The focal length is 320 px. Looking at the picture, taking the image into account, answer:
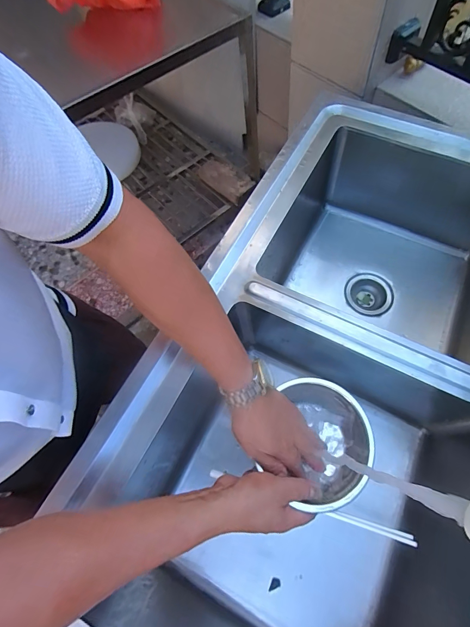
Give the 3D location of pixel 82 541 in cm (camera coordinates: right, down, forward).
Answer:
(-12.6, 19.2, 30.3)

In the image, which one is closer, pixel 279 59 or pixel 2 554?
pixel 2 554

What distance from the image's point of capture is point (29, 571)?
0.908ft

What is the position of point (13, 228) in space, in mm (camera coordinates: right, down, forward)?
(-161, -64, 254)

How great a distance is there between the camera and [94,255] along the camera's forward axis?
305mm

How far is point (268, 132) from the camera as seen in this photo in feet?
4.46

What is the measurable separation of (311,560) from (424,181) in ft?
2.56

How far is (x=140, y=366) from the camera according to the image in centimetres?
53.8

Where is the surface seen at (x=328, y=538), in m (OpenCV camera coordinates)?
(0.171, 0.394, 0.581)

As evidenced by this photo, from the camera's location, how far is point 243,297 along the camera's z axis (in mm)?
501

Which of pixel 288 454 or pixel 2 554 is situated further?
pixel 288 454

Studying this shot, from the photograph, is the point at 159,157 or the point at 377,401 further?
the point at 159,157

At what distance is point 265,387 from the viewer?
1.224 feet

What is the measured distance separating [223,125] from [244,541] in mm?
1610

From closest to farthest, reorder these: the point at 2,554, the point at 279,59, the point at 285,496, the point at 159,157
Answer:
the point at 2,554 < the point at 285,496 < the point at 279,59 < the point at 159,157

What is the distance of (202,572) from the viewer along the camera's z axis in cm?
57.0

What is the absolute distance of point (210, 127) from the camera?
62.71 inches

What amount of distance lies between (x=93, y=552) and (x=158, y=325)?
7.84 inches

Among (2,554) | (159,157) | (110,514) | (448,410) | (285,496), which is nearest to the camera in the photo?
(2,554)

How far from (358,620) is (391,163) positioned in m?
0.85

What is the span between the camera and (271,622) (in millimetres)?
534

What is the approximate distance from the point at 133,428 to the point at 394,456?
0.47 metres

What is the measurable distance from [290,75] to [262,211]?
795 millimetres
